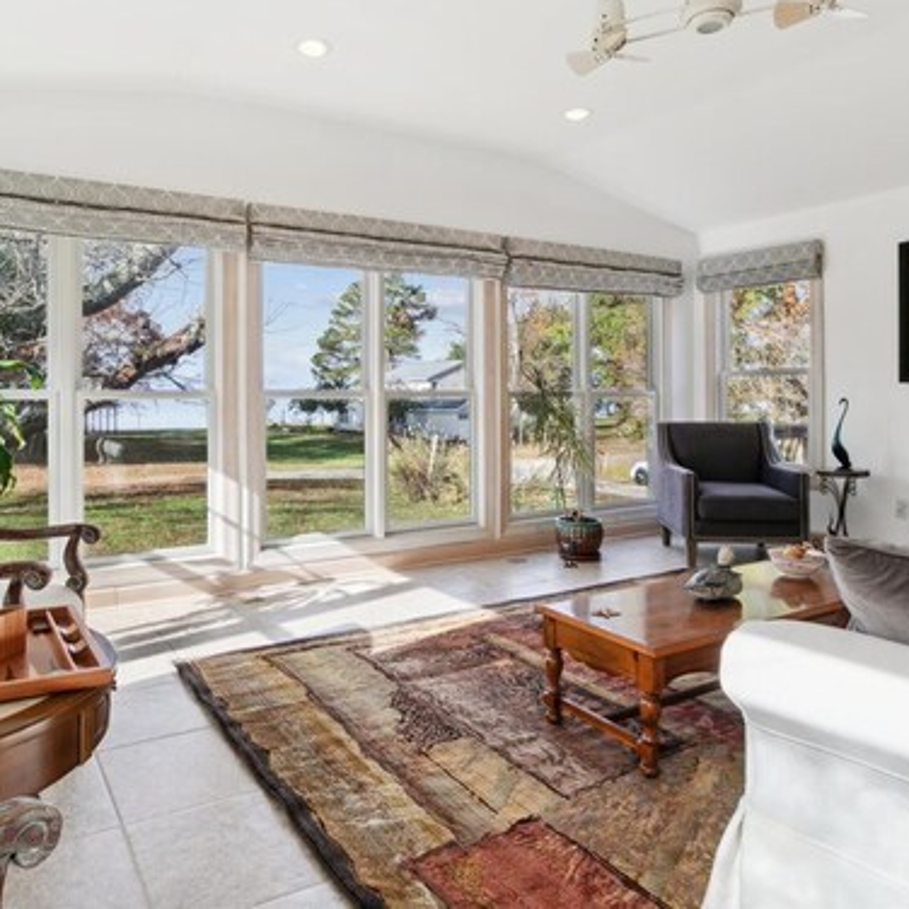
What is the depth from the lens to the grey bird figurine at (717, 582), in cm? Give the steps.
Opposite edges: (684, 584), (742, 584)
Physical span parallel to the image plane ≈ 19.8 cm
Span in the image = 742 - 684 = 58 px
Focal length ≈ 730 px
Distance from the camera = focal length · physical span / span in the image = 730 · 19.8 / 58 = 249.2 cm
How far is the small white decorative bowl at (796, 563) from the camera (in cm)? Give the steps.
Opposite edges: (771, 564), (825, 558)
Physical span parallel to the image plane ≈ 21.5 cm
Span in the image = √((825 - 771)² + (564 - 558)²) = 54 px
Distance from the camera = focal length · physical span / span in the image = 730 · 21.5 / 54 = 290.6 cm
